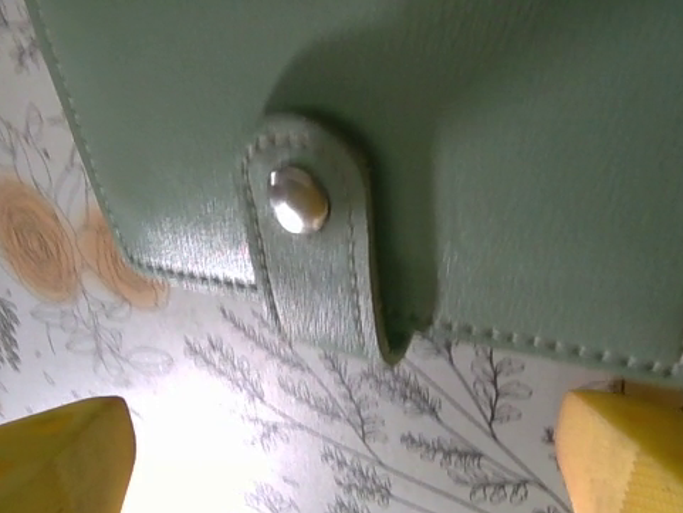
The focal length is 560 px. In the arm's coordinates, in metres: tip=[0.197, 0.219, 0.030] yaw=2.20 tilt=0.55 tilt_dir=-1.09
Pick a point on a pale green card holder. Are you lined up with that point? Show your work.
Pale green card holder: pixel (513, 67)
Spot straight below the gripper: (399, 356)
Error right in the picture: about 0.023 m
Error up in the picture: about 0.059 m
Picture right, in the arm's axes = (cos(yaw), sin(yaw)) = (cos(2.20), sin(2.20)) = (-0.589, 0.808)
Picture up, in the arm's axes = (-sin(yaw), cos(yaw)) = (-0.808, -0.589)
Move = error right * picture right + error up * picture up = 0.023 * (-0.589, 0.808) + 0.059 * (-0.808, -0.589) = (-0.061, -0.016) m
New position = tip + move = (0.197, 0.219) + (-0.061, -0.016) = (0.136, 0.203) m
Distance to move = sqrt((-0.061)^2 + (-0.016)^2) = 0.063 m
Lined up (within 0.02 m)? 0.063 >= 0.02, so no
